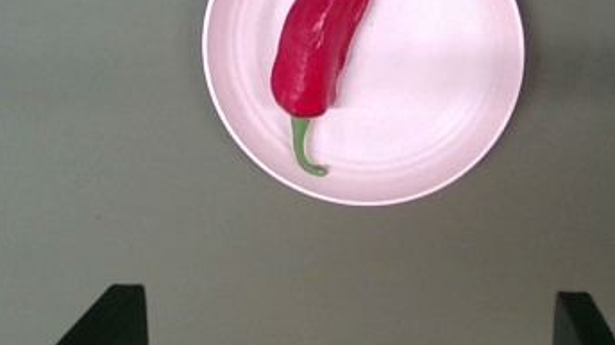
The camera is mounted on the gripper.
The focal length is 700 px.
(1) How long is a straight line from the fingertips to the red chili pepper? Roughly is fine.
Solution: The Euclidean distance from the gripper fingertips to the red chili pepper is 26 centimeters.
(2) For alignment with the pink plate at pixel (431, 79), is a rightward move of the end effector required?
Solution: yep
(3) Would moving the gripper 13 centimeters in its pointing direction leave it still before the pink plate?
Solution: yep
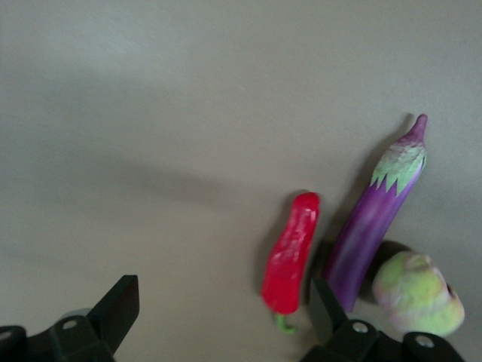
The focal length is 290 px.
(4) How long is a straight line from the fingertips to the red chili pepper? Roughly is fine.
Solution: The Euclidean distance from the gripper fingertips to the red chili pepper is 14 centimeters.
